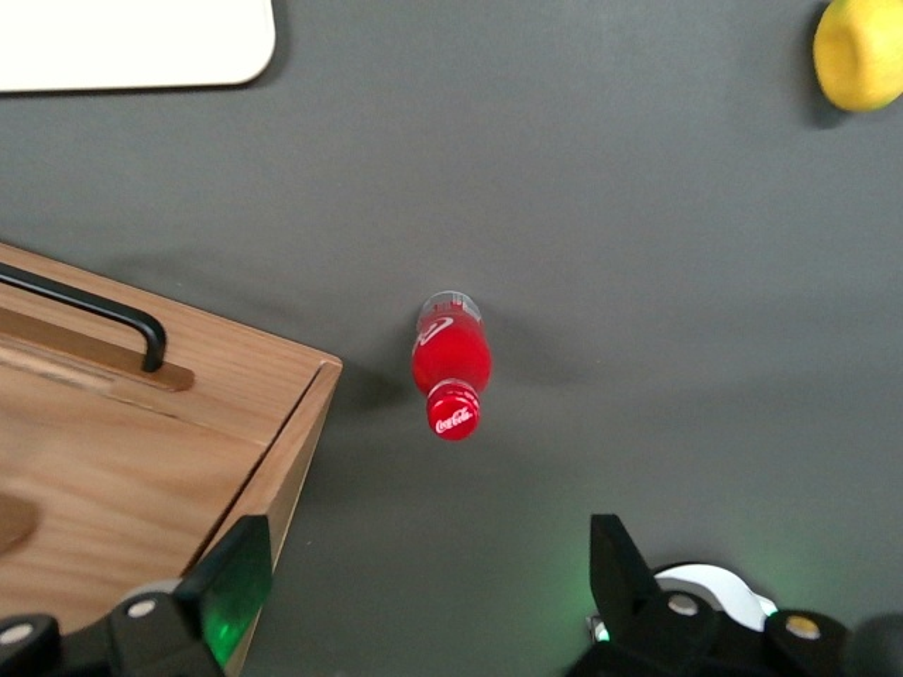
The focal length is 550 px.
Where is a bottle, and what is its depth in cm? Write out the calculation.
Position in the image: (449, 358)
Edge pixels: (412, 365), (490, 365)
Size in the image = 490 - 412 = 78 px
Actual size ≈ 4.8 cm
Distance = focal length × actual size / size in the image = 550 × 4.8 / 78 = 33.8 cm
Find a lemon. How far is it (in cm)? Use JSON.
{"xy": [857, 48], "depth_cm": 37.0}
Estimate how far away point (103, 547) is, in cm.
20.3
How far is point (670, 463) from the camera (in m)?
0.520
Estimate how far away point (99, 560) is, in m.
0.198
